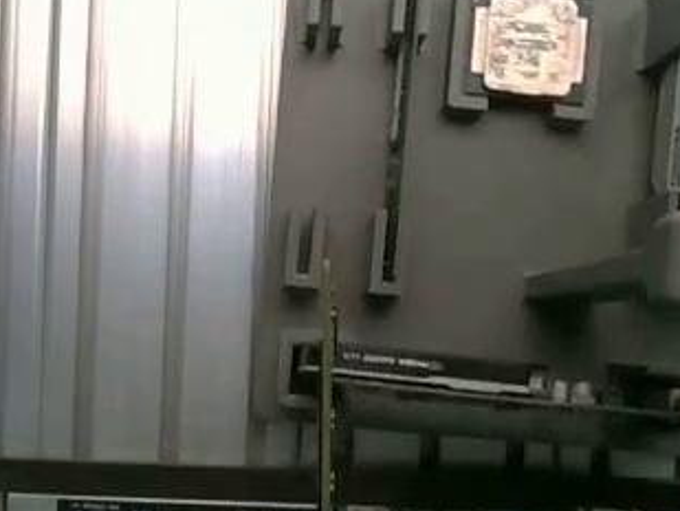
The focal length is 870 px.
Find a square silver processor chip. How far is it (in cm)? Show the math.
Location: (533, 40)
Edge pixels: (485, 44), (584, 44)
Size in pixels = 584 - 485 = 99 px
True size ≈ 4.3 cm
Distance from the camera = focal length × true size / size in pixels = 870 × 4.3 / 99 = 37.8 cm
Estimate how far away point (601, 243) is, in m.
0.381
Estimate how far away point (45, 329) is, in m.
0.384
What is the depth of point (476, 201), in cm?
38.0
